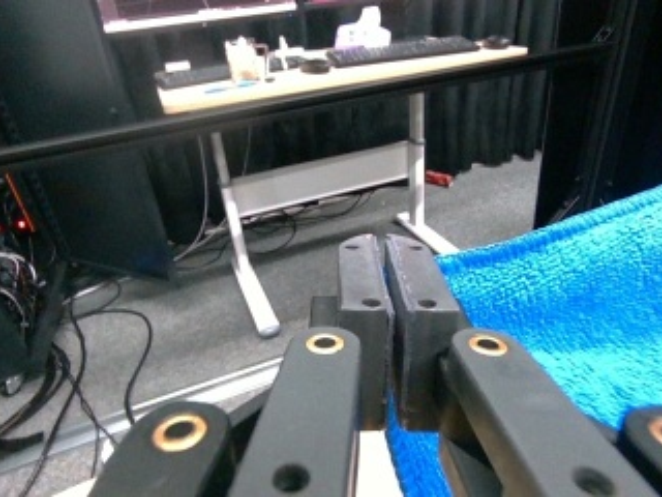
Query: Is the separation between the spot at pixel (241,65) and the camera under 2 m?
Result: Yes
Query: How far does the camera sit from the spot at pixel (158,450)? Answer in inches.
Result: ~2.1 in
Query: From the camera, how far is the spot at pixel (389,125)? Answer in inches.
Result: ~82.5 in
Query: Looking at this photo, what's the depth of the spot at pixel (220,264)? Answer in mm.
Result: ~1795 mm
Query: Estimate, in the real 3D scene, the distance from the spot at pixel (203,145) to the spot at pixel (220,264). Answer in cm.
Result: ~46.6 cm
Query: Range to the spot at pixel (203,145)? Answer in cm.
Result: ~175.7 cm
